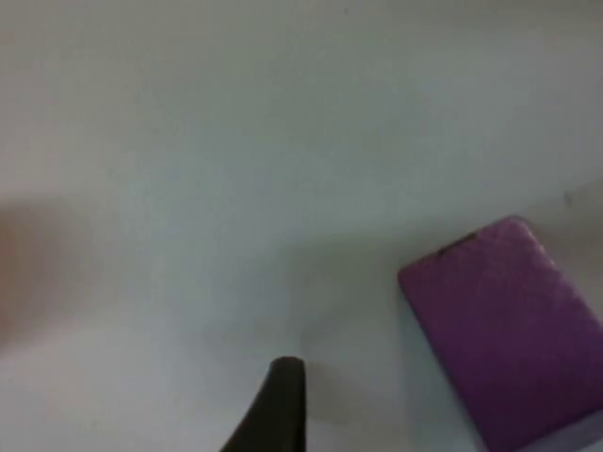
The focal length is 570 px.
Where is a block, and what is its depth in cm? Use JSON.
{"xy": [505, 326], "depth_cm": 11.1}
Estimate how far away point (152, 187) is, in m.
0.120
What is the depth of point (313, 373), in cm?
13.0
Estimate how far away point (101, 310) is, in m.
0.124
